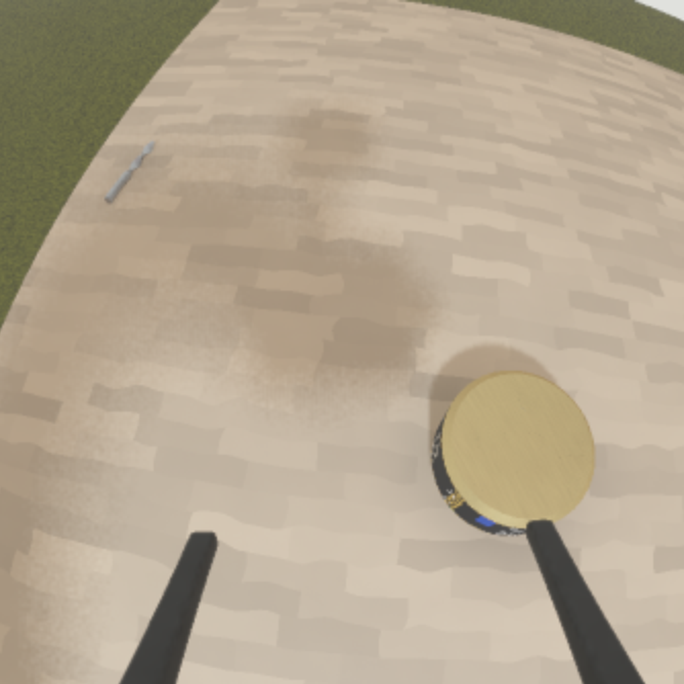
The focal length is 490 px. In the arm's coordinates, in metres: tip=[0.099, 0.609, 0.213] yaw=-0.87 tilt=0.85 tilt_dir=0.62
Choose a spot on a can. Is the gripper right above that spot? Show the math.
Can: at (513, 453)
Going straight down, the gripper lands at: (350, 570)
Error right in the picture ≈ 0.080 m
Error up in the picture ≈ 0.049 m
Picture right, in the arm's axes = (cos(yaw), sin(yaw)) = (cos(-0.87), sin(-0.87)) = (0.645, -0.764)
Picture up, in the arm's axes = (-sin(yaw), cos(yaw)) = (0.764, 0.645)
Move = error right × picture right + error up × picture up = 0.080 × (0.645, -0.764) + 0.049 × (0.764, 0.645) = (0.089, -0.030) m
Target = tip + move = (0.099, 0.609) + (0.089, -0.030) = (0.188, 0.579) m
Distance to move = √(0.089² + (-0.030)²) = 0.094 m
Lined up (within 0.02 m)? 0.094 ≥ 0.02, so no
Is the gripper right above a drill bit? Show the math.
Drill bit: at (127, 173)
Going straight down, the gripper lands at: (350, 570)
Error right in the picture ≈ -0.175 m
Error up in the picture ≈ 0.287 m
Picture right, in the arm's axes = (cos(yaw), sin(yaw)) = (cos(-0.87), sin(-0.87)) = (0.645, -0.764)
Picture up, in the arm's axes = (-sin(yaw), cos(yaw)) = (0.764, 0.645)
Move = error right × picture right + error up × picture up = -0.175 × (0.645, -0.764) + 0.287 × (0.764, 0.645) = (0.106, 0.319) m
Target = tip + move = (0.099, 0.609) + (0.106, 0.319) = (0.205, 0.928) m
Distance to move = √(0.106² + 0.319²) = 0.336 m
Lined up (within 0.02 m)? 0.336 ≥ 0.02, so no
